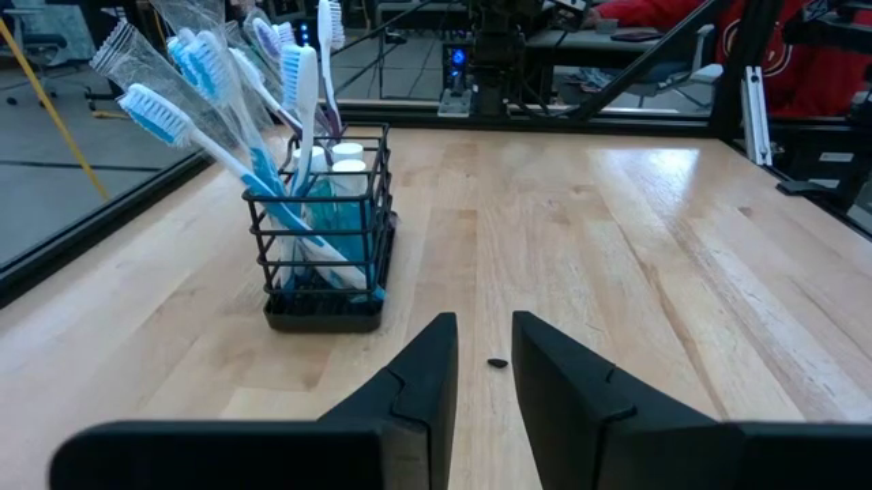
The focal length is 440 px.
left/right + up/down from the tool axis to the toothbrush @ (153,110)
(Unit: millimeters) Move the gripper 154 mm to the left and 46 mm up.
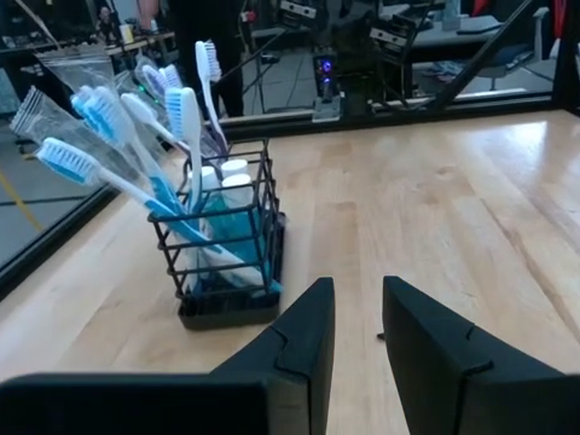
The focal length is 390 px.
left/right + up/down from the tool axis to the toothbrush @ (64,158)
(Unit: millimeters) Move the gripper 162 mm to the left and 12 mm up.
